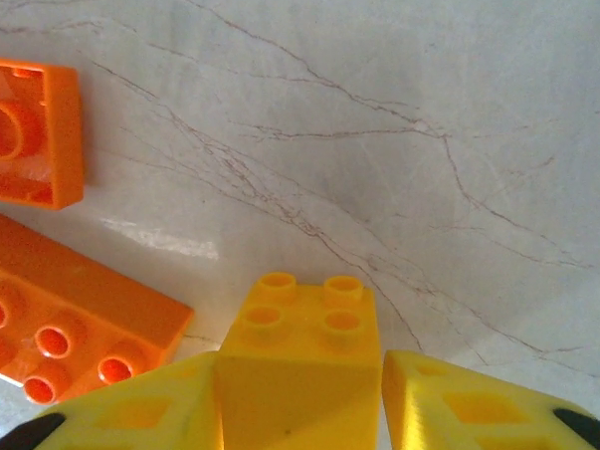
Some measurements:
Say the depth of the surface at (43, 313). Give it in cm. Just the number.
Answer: 9.4
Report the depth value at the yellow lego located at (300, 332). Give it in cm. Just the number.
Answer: 8.6
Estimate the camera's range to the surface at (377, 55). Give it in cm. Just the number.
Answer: 8.4
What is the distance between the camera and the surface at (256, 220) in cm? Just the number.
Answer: 9.9
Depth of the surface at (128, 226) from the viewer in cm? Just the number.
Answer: 10.4
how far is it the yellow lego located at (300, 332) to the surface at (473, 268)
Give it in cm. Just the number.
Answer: 4.6
